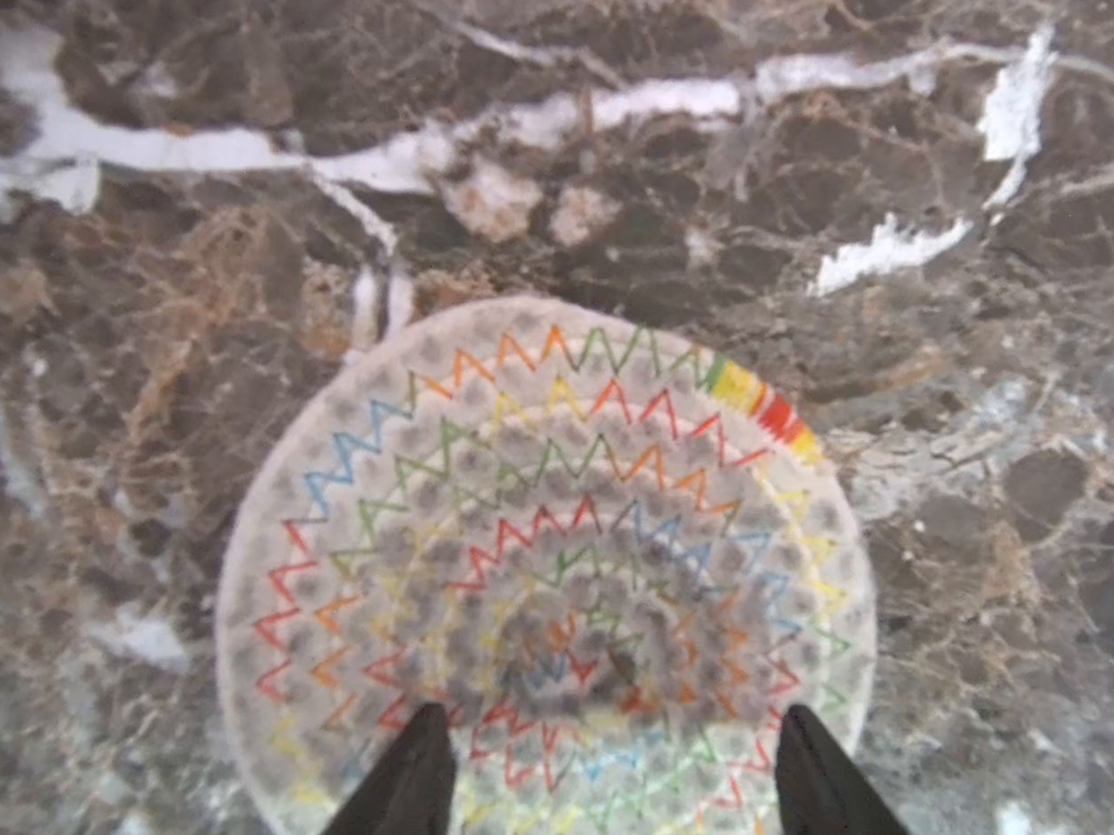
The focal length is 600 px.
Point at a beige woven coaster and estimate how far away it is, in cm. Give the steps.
Pixel: (548, 510)
Opposite edges: (216, 613), (876, 613)
Apparent size = 876 - 216 = 660 px
Actual size ≈ 10.7 cm
Depth = focal length * actual size / apparent size = 600 * 10.7 / 660 = 9.7 cm
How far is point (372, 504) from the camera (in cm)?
9.3
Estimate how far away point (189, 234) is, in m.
0.090
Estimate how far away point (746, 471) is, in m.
0.098
